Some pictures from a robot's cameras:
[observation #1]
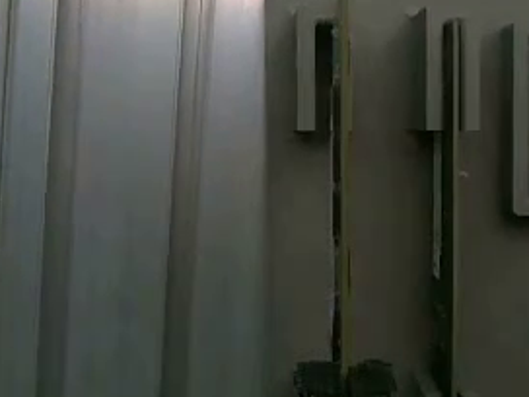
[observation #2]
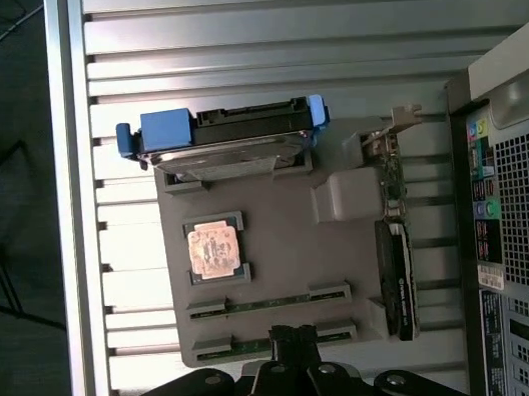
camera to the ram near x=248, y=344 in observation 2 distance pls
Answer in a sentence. In camera coordinates, the ram near x=248, y=344 in observation 2 has a depth of 35 cm.
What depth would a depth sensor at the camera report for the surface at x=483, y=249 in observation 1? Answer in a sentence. The camera is separated from the surface at x=483, y=249 in observation 1 by 24 cm.
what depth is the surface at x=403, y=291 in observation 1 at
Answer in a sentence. The camera is separated from the surface at x=403, y=291 in observation 1 by 24 cm.
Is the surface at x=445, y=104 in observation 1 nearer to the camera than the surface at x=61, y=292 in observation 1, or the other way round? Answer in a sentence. From the camera's viewpoint, the closer of the surface at x=61, y=292 in observation 1 and the surface at x=445, y=104 in observation 1 is the surface at x=445, y=104 in observation 1.
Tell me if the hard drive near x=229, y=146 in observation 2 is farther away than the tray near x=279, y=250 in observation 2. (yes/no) no
